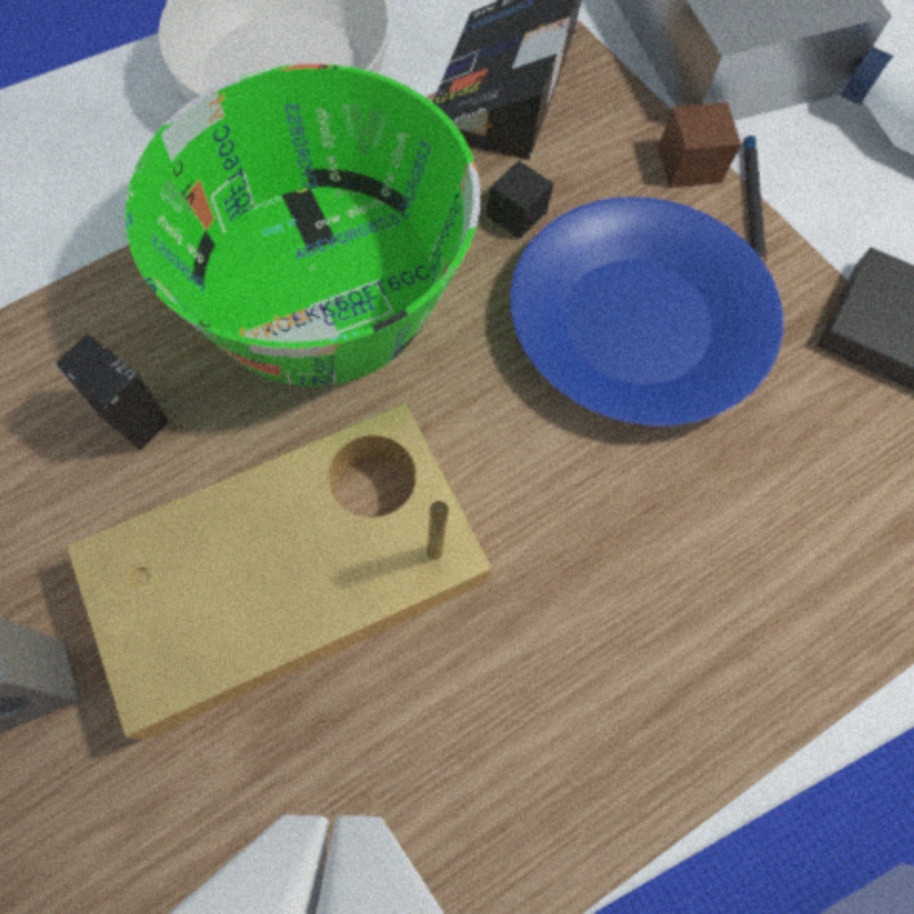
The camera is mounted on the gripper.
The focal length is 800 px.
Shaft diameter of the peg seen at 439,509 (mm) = 8
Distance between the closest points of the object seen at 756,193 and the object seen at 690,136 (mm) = 13
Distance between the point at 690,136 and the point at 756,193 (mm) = 55
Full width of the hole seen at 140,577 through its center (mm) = 10
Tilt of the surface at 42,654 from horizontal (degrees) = 90
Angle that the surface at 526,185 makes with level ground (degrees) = 0
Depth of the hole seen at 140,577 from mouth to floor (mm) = 4
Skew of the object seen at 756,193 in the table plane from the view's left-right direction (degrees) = 86
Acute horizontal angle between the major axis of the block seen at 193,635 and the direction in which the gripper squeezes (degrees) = 25
